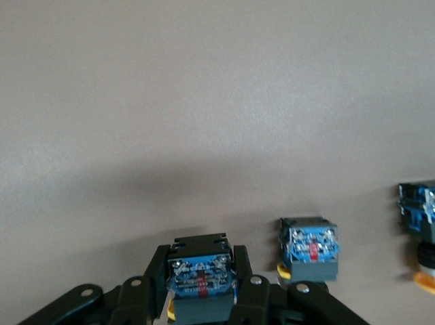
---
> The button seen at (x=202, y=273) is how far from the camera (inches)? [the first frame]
5.4
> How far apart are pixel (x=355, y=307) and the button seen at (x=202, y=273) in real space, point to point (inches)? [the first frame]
5.7
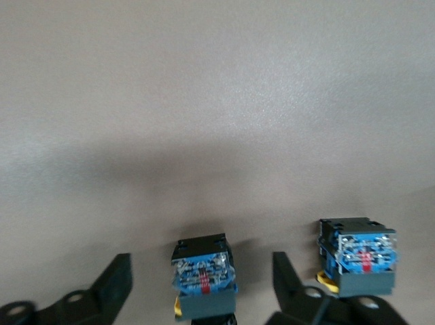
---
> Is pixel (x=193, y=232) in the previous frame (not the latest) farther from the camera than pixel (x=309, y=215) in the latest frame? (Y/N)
Y.
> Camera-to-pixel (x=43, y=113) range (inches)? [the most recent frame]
6.3
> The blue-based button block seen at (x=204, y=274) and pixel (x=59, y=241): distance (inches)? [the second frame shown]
3.9
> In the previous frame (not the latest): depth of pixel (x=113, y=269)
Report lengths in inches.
8.0
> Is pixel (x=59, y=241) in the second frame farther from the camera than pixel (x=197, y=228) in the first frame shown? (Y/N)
N.
